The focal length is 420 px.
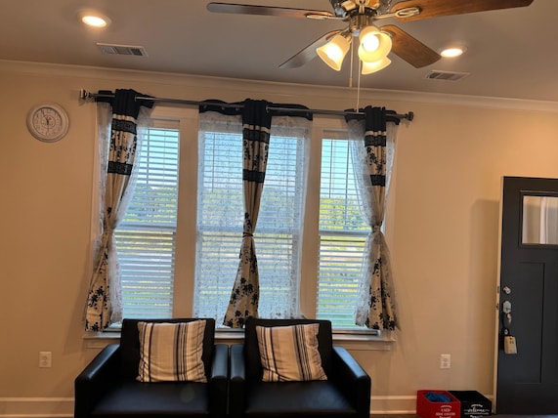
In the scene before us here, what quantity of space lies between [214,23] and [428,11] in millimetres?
1258

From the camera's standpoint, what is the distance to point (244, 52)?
276 cm

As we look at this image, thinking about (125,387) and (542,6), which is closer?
(542,6)

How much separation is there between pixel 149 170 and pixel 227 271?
39.0 inches

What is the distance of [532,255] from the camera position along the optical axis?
3.30 meters

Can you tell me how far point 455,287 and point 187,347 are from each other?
222cm

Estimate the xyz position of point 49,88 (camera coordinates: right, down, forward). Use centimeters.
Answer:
(-172, -90, 317)

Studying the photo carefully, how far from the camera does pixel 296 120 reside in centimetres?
335

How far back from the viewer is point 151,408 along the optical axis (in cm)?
235

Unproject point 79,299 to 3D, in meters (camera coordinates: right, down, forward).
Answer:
(-1.51, 0.69, 3.18)

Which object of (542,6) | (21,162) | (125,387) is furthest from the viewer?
(21,162)

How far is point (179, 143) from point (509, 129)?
275 cm

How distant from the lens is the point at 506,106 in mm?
3556

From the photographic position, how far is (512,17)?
7.12 ft

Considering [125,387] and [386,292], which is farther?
[386,292]

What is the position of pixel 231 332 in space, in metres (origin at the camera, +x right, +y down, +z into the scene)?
(-0.38, 0.98, 3.29)

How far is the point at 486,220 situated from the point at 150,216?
277 cm

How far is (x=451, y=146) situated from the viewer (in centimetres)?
352

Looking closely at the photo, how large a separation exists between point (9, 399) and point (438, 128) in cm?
394

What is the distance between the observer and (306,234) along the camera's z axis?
133 inches

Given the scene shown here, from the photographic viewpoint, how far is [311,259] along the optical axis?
3377 mm

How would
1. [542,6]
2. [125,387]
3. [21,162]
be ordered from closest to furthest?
[542,6] → [125,387] → [21,162]
